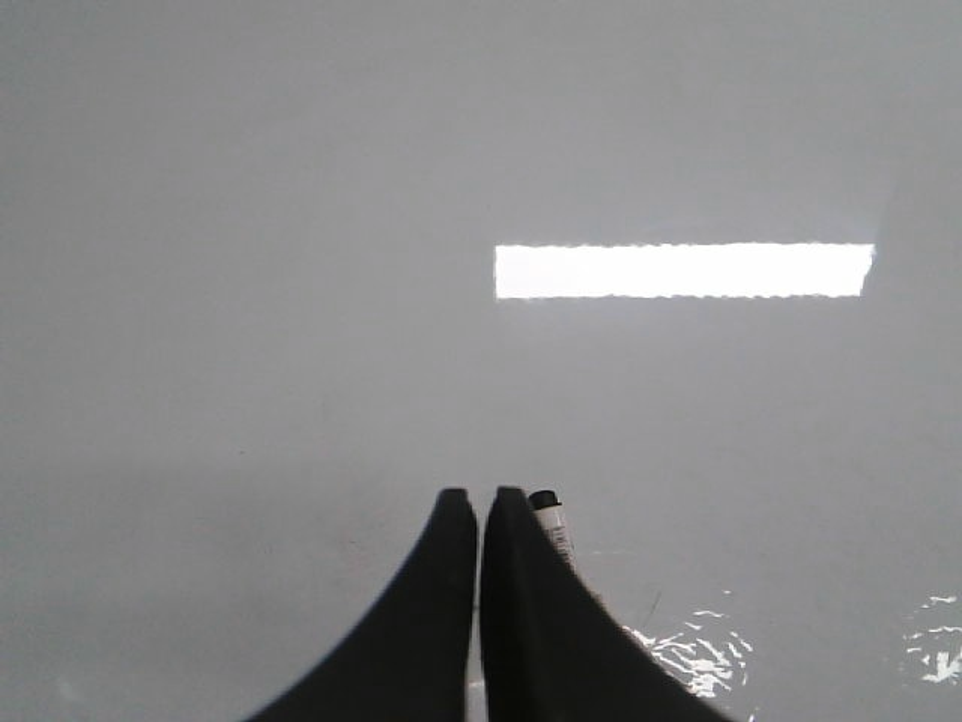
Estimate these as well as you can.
In image terms, is the board @ (301, 226) left of the end effector? Write 1 for yes and 0 for no. -> 1
The board @ (301, 226) — how far ahead of the fingertips along the approach axis? -> 11.3 inches.
